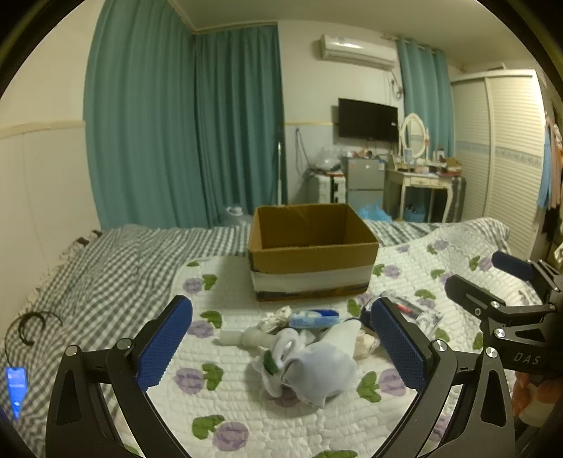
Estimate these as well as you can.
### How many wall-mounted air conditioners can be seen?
One

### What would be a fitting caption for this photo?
A robot gripper reaches toward a box and a pile of small items on a bed.

### Tell me whether the small fridge seen at x=364, y=180 is closer to the camera than the grey checked sheet seen at x=116, y=261. (yes/no)
No

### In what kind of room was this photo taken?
A bedroom

